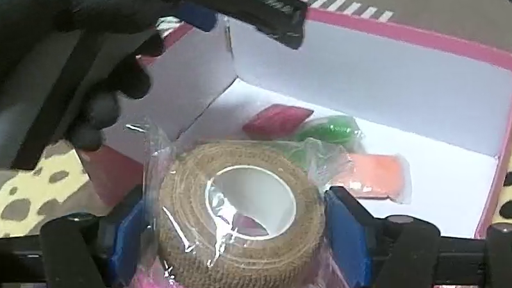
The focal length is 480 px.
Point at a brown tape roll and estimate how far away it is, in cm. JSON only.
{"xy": [227, 264], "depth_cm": 11.5}
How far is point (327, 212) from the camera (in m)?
0.125
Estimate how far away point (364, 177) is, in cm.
36.2
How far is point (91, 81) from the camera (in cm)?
22.2
